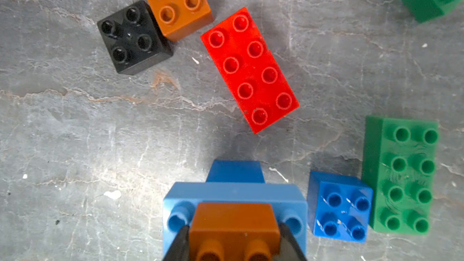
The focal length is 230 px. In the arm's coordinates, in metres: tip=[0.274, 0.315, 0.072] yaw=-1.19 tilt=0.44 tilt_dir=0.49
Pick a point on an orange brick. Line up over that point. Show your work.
Orange brick: at (232, 255)
Going straight down, the gripper lands at: (234, 235)
Offset right in the image ≈ 0.000 m
Offset up in the image ≈ 0.002 m
Image right, in the arm's axes = (cos(yaw), sin(yaw)) = (cos(-1.19), sin(-1.19)) = (0.372, -0.928)
Image up, in the arm's axes = (-sin(yaw), cos(yaw)) = (0.928, 0.372)
Move = offset right × image right + offset up × image up = 0.000 × (0.372, -0.928) + 0.002 × (0.928, 0.372) = (0.002, 0.001) m
Goal = tip + move = (0.274, 0.315) + (0.002, 0.001) = (0.276, 0.316) m
Length of the move = √(0.002² + 0.001²) = 0.002 m
Lined up to begin with (within 0.02 m)? 0.002 < 0.02, so yes
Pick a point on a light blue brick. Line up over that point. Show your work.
Light blue brick: at (232, 193)
Going straight down, the gripper lands at: (234, 235)
Offset right in the image ≈ -0.002 m
Offset up in the image ≈ 0.011 m
Image right, in the arm's axes = (cos(yaw), sin(yaw)) = (cos(-1.19), sin(-1.19)) = (0.372, -0.928)
Image up, in the arm's axes = (-sin(yaw), cos(yaw)) = (0.928, 0.372)
Move = offset right × image right + offset up × image up = -0.002 × (0.372, -0.928) + 0.011 × (0.928, 0.372) = (0.009, 0.006) m
Goal = tip + move = (0.274, 0.315) + (0.009, 0.006) = (0.283, 0.321) m
Length of the move = √(0.009² + 0.006²) = 0.011 m
Lined up to begin with (within 0.02 m)? 0.011 < 0.02, so yes
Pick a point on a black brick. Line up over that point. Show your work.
Black brick: at (132, 37)
Going straight down, the gripper lands at: (234, 235)
Offset right in the image ≈ -0.064 m
Offset up in the image ≈ 0.086 m
Image right, in the arm's axes = (cos(yaw), sin(yaw)) = (cos(-1.19), sin(-1.19)) = (0.372, -0.928)
Image up, in the arm's axes = (-sin(yaw), cos(yaw)) = (0.928, 0.372)
Move = offset right × image right + offset up × image up = -0.064 × (0.372, -0.928) + 0.086 × (0.928, 0.372) = (0.056, 0.091) m
Goal = tip + move = (0.274, 0.315) + (0.056, 0.091) = (0.330, 0.406) m
Length of the move = √(0.056² + 0.091²) = 0.107 m
Lined up to begin with (within 0.02 m)? 0.107 ≥ 0.02, so no
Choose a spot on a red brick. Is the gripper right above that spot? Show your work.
Red brick: at (249, 69)
Going straight down, the gripper lands at: (234, 235)
Offset right in the image ≈ 0.005 m
Offset up in the image ≈ 0.068 m
Image right, in the arm's axes = (cos(yaw), sin(yaw)) = (cos(-1.19), sin(-1.19)) = (0.372, -0.928)
Image up, in the arm's axes = (-sin(yaw), cos(yaw)) = (0.928, 0.372)
Move = offset right × image right + offset up × image up = 0.005 × (0.372, -0.928) + 0.068 × (0.928, 0.372) = (0.065, 0.021) m
Goal = tip + move = (0.274, 0.315) + (0.065, 0.021) = (0.339, 0.336) m
Length of the move = √(0.065² + 0.021²) = 0.068 m
Lined up (within 0.02 m)? 0.068 ≥ 0.02, so no
